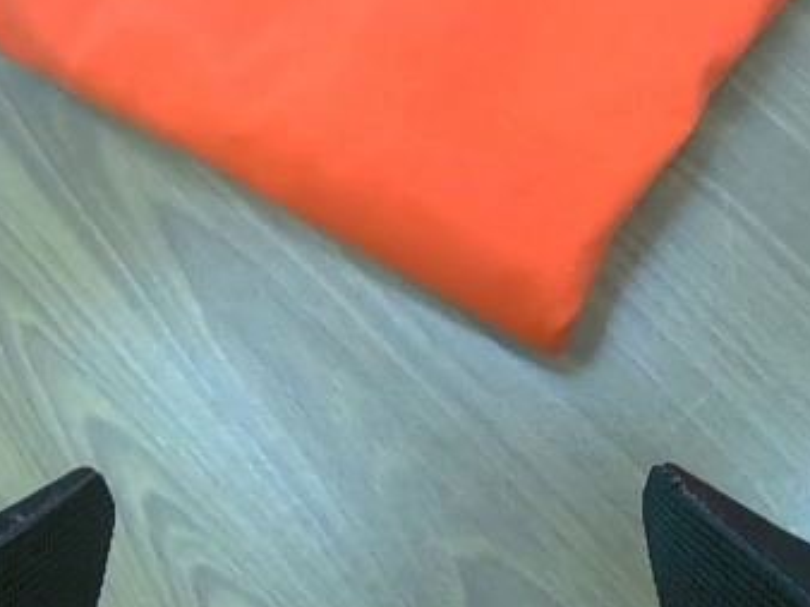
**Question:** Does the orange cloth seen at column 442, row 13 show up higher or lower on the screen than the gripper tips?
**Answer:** Higher.

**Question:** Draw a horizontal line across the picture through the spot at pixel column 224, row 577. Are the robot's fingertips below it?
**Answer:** No.

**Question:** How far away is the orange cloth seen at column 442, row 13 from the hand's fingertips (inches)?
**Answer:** 7.1 inches.

